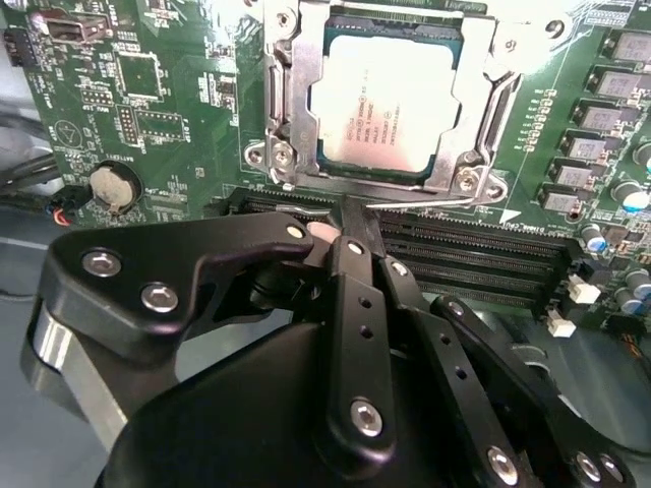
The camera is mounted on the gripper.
Which one is more in the foreground, the point at (x=35, y=83) or the cpu at pixel (x=383, y=105)? Tell me briefly.
The cpu at pixel (x=383, y=105).
Which is nearer to the camera, would you say: the point at (x=248, y=306) or the point at (x=423, y=110)? Tell me briefly.
Going with the point at (x=248, y=306).
For the point at (x=315, y=156) and the point at (x=267, y=246), whose distance to the camera is larger? Tell me briefly.
The point at (x=315, y=156) is further.
Is the point at (x=465, y=72) in excess of 7 centimetres from the lens? Answer yes or no.
Yes
Does the point at (x=361, y=83) sit beyond the 10 centimetres mark from the camera? Answer yes or no.
Yes
